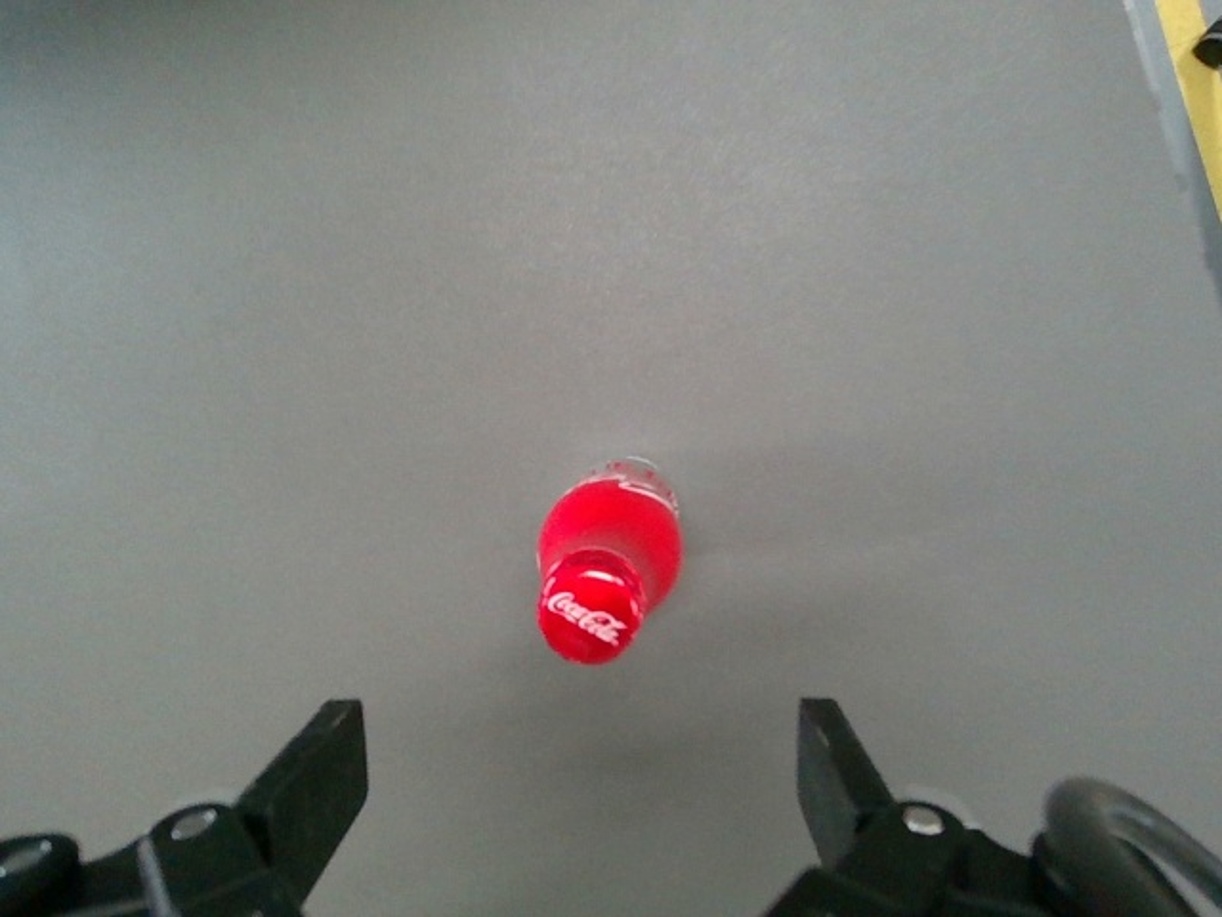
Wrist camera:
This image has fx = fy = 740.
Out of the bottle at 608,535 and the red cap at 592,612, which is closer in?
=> Pretty sure it's the red cap.
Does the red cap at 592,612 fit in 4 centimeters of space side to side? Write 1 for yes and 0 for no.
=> 1
